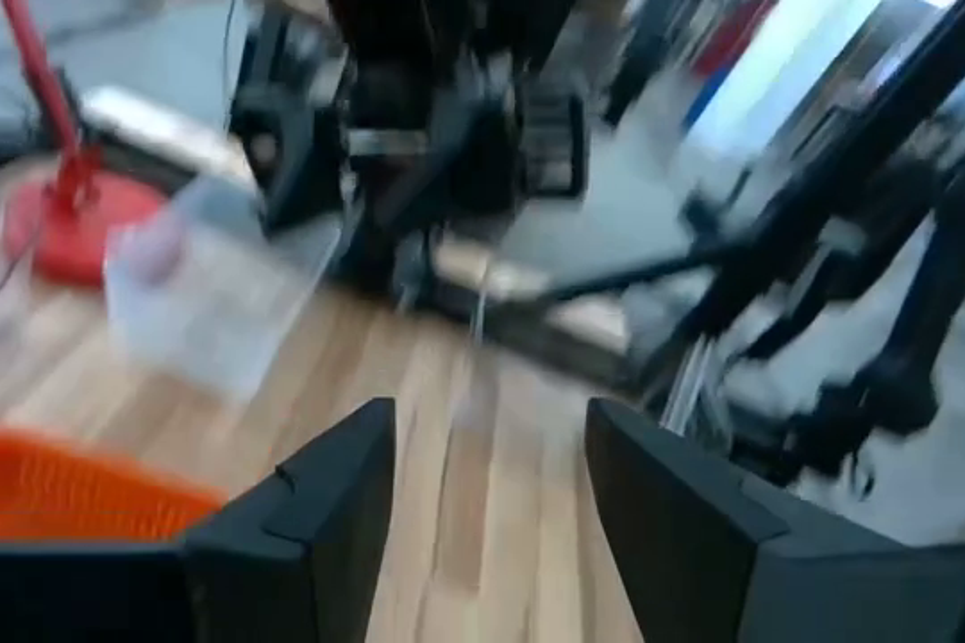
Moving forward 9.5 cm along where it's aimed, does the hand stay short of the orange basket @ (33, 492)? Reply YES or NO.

YES

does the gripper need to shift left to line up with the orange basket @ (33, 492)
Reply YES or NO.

YES

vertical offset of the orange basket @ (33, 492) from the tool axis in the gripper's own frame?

15.6 cm down

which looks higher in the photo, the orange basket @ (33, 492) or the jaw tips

the jaw tips

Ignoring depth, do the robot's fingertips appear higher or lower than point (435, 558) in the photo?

higher

